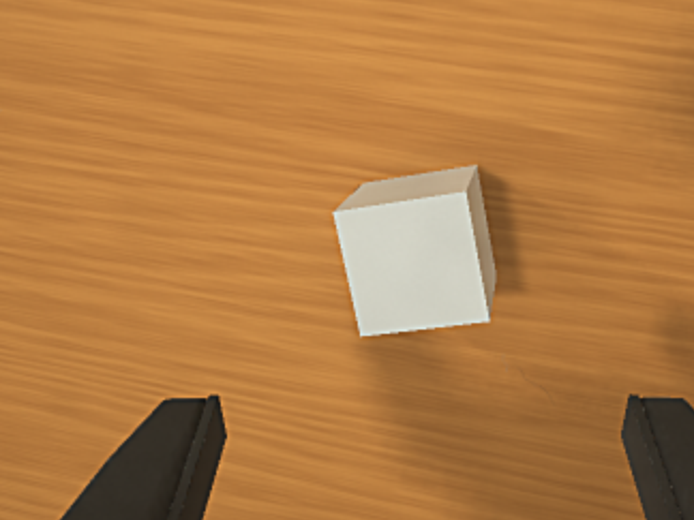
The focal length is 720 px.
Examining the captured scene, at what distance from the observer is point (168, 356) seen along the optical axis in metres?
0.201

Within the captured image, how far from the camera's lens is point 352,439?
0.195 metres

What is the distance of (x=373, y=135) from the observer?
0.168 m

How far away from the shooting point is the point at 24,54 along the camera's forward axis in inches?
7.23

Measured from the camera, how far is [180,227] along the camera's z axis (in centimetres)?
18.8

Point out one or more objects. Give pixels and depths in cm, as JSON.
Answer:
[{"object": "cube", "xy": [418, 251], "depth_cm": 14.5}]
